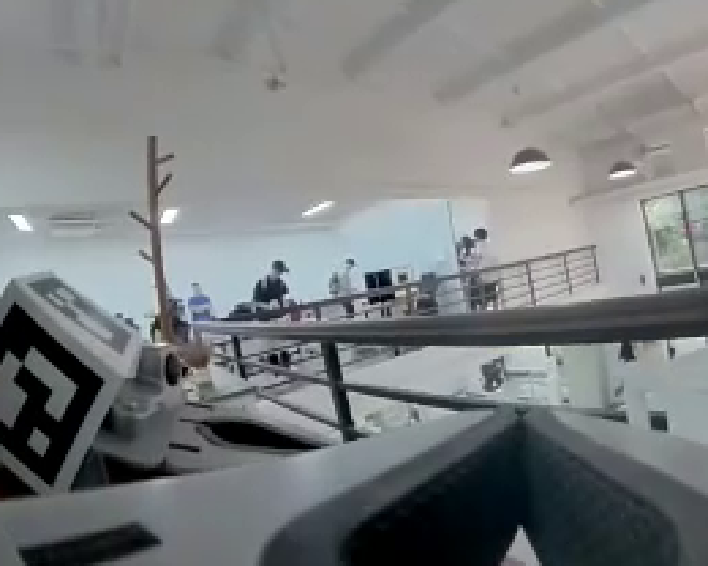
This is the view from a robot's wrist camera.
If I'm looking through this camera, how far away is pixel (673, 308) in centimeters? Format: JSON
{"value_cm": 52}
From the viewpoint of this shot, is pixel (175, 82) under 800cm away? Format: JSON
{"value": true}
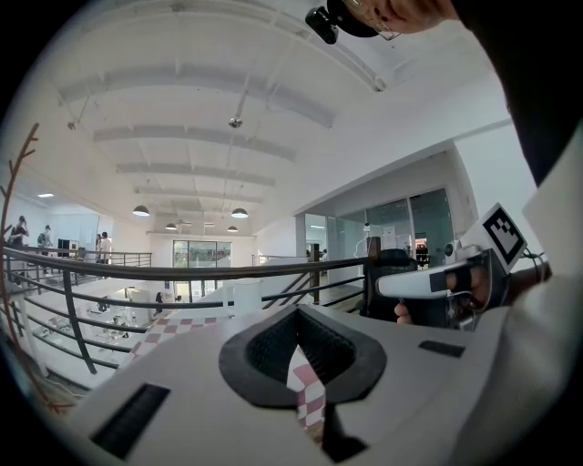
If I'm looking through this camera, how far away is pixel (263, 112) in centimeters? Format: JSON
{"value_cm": 212}
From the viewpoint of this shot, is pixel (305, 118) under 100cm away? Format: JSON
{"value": false}
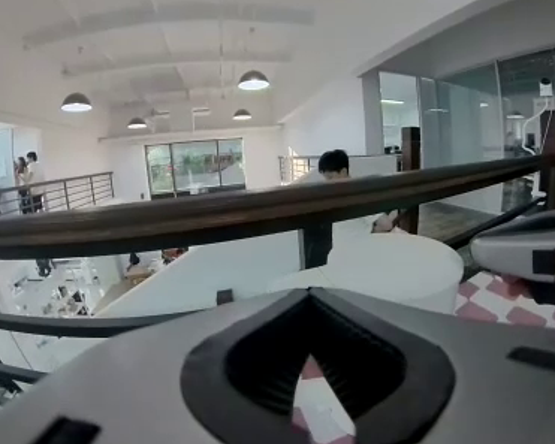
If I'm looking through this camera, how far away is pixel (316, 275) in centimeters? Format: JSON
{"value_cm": 20}
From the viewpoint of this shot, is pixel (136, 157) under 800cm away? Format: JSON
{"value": true}
